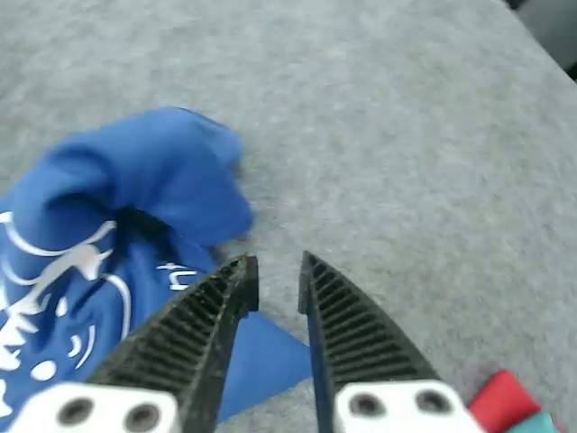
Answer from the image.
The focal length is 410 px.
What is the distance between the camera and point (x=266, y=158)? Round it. about 26 cm
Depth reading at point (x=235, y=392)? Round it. about 24 cm
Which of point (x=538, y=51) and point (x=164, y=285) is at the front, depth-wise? point (x=164, y=285)
